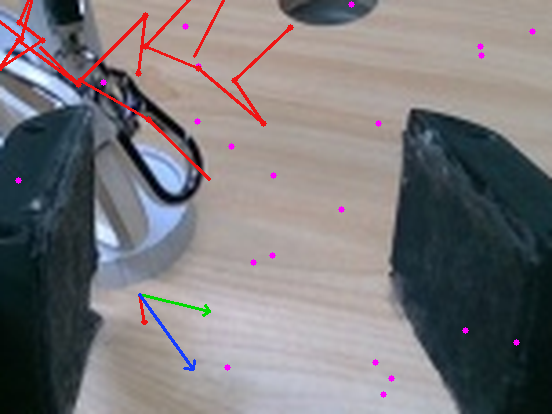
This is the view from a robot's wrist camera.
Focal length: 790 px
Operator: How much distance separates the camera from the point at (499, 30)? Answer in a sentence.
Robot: Looking through the camera, the point at (499, 30) is about 0.367 meters away.
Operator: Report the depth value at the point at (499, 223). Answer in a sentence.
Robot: From the lens, the point at (499, 223) is about 0.082 meters away.
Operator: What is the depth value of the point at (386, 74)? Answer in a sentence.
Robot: The distance from the camera to the point at (386, 74) is 0.351 meters.
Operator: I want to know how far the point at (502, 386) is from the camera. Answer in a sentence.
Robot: Along the camera's viewing axis, the point at (502, 386) is 0.084 meters out.
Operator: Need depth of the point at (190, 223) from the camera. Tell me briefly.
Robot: The depth at the point at (190, 223) is 0.293 meters.
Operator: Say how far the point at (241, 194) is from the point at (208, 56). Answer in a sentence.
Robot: The distance from the point at (241, 194) to the point at (208, 56) is 0.091 meters.
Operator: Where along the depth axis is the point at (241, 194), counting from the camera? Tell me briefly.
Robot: The depth at the point at (241, 194) is 0.309 meters.
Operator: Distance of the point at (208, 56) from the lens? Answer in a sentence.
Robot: The range from the camera to the point at (208, 56) is 0.369 meters.
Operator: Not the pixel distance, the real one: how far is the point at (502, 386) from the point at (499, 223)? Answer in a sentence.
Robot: distance from the point at (502, 386) to the point at (499, 223) is roughly 0.016 meters
